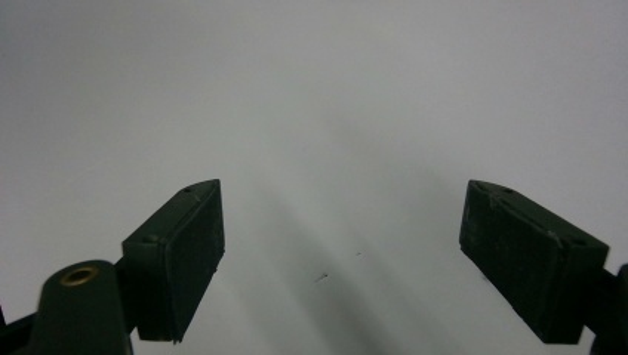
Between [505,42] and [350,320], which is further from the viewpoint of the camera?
[505,42]

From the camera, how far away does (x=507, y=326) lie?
0.406 ft

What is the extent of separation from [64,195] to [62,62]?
100 millimetres

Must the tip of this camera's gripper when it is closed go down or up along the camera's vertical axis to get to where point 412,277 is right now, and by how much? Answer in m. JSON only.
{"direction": "down", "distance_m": 0.035}

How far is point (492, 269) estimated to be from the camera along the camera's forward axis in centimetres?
8.4

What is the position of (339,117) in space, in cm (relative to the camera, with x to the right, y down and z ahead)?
(1.4, -3.2, 17.2)

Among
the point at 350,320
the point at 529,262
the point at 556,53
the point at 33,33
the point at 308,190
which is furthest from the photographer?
the point at 33,33

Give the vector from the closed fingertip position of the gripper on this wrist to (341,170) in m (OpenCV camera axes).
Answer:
(0.005, -0.010, 0.046)

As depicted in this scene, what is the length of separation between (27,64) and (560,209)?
316 mm

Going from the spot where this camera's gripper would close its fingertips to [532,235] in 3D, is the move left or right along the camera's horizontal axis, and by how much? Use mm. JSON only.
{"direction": "right", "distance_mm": 39}

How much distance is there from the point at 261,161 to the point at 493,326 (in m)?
0.12

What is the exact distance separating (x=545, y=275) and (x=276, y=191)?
11.3 centimetres

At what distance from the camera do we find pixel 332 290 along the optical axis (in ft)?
0.44

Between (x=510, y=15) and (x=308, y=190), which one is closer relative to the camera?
(x=308, y=190)

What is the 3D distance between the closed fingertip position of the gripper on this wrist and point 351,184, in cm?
4.4

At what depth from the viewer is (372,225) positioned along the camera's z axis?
0.14 m

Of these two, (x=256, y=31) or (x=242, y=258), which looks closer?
(x=242, y=258)

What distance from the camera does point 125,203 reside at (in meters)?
0.16

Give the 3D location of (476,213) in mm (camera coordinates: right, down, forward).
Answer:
(45, 10, 89)

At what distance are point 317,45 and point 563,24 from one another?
0.473ft

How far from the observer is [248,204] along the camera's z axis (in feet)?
0.51

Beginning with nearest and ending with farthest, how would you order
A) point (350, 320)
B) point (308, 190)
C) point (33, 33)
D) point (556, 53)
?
point (350, 320), point (308, 190), point (556, 53), point (33, 33)

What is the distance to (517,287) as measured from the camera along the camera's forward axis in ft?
0.25

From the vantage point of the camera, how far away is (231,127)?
0.17 meters

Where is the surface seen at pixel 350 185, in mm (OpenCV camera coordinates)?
(18, 4, 155)

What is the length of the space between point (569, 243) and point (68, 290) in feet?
0.31

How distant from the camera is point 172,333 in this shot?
0.221 ft
